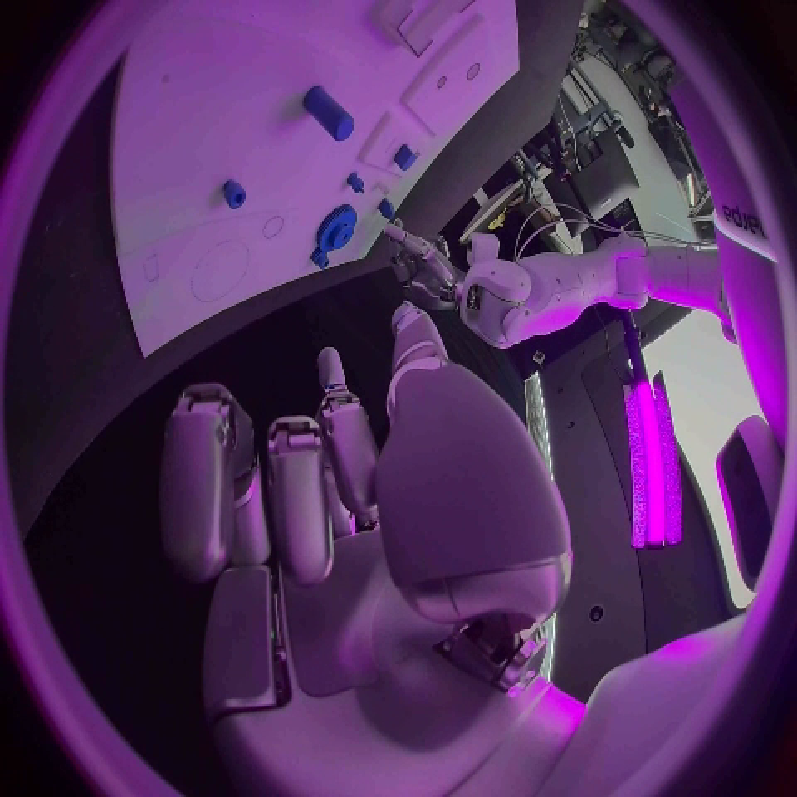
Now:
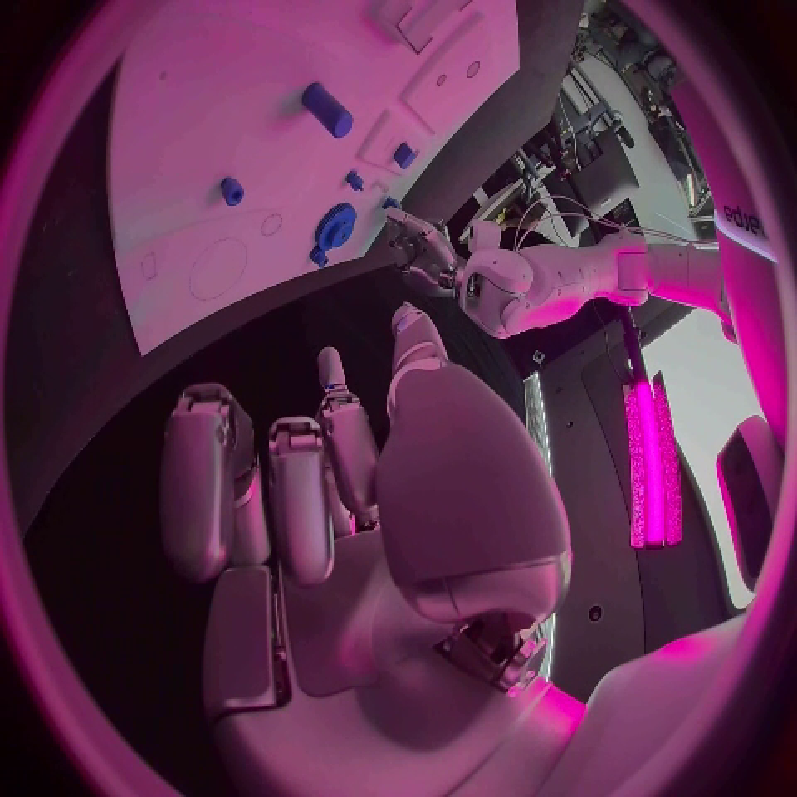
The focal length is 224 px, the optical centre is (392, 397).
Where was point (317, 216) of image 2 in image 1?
[319, 218]
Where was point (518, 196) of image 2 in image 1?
[518, 198]
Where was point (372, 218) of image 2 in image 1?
[373, 220]
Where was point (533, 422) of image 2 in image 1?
[535, 422]
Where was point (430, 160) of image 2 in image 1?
[431, 162]
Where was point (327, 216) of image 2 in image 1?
[329, 218]
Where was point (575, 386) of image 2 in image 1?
[575, 386]
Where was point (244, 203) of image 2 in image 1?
[246, 206]
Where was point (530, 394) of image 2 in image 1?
[530, 392]
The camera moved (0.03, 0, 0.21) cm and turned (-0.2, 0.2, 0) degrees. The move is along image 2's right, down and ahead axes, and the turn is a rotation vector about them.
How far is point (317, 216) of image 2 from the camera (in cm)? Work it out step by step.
In image 1: (319, 218)
Lens distortion: too large to triangulate
Depth by eye ≈ 22.0 cm
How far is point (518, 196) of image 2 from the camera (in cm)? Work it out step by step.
In image 1: (518, 198)
Lens distortion: too large to triangulate
Depth by eye ≈ 123.8 cm
